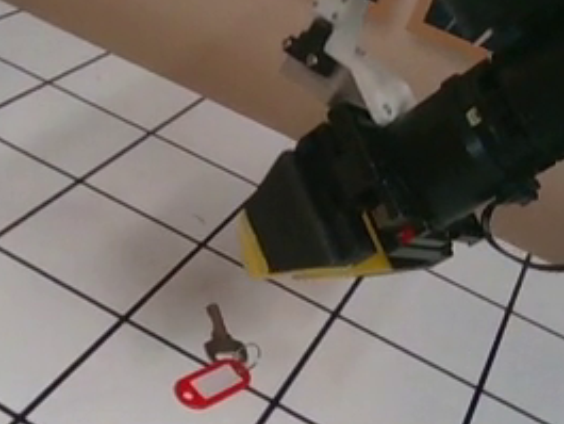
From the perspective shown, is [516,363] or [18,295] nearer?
[18,295]

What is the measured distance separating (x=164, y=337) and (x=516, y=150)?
0.735 ft

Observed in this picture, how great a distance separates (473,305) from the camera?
1.981 feet

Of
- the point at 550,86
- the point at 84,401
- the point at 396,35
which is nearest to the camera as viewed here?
the point at 550,86

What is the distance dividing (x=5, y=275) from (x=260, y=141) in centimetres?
28.6

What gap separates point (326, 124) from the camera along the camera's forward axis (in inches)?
15.81

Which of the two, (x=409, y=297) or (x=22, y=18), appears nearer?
(x=409, y=297)

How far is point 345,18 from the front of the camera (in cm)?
42.0

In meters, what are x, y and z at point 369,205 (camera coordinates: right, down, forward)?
(0.038, -0.002, 0.383)

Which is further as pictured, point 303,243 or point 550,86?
point 303,243

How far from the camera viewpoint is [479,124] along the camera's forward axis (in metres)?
0.363

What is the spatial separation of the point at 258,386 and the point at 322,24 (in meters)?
0.196

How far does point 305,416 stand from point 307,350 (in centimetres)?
5.6

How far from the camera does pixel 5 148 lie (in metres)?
0.593

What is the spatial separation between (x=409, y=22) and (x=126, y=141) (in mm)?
260

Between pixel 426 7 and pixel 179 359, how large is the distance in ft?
1.284

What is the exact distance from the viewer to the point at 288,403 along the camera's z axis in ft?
1.534

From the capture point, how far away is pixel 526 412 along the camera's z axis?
0.525m

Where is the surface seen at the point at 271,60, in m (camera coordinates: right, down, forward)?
(-0.011, -0.136, 0.788)

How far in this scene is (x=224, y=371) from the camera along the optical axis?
47.1 centimetres

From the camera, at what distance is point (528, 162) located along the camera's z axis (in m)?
0.364

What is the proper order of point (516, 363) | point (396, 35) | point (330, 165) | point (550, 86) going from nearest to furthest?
point (550, 86) < point (330, 165) < point (516, 363) < point (396, 35)

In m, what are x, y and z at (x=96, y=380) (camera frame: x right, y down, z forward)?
(-0.099, 0.090, 0.437)
